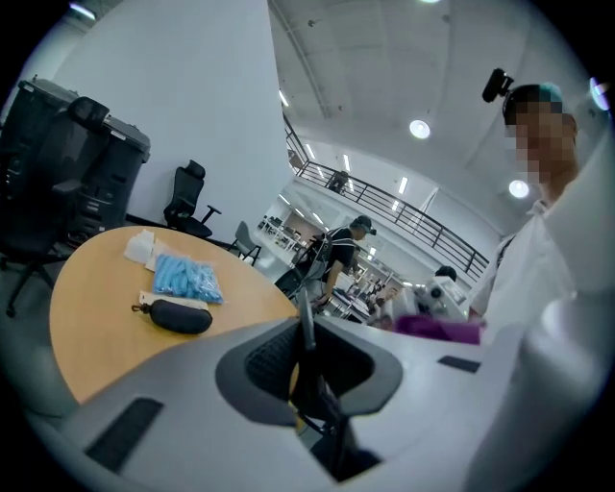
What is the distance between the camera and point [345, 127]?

Around 471.0 cm.

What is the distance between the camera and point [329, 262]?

Around 130.6 cm.

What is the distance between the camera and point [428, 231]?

Around 343.8 cm.

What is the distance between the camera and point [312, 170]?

Around 550.3 cm.

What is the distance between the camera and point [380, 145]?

Around 416.5 cm.

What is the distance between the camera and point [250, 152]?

Around 203.2 cm.

